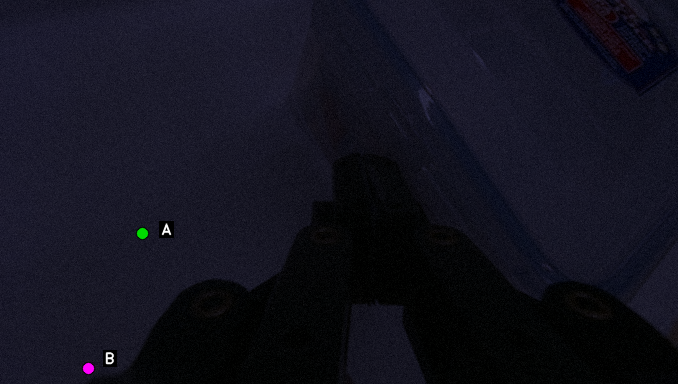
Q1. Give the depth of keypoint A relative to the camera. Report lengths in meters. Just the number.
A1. 0.115

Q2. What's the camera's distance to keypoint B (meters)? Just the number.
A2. 0.098

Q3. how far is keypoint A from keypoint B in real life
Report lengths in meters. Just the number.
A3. 0.041

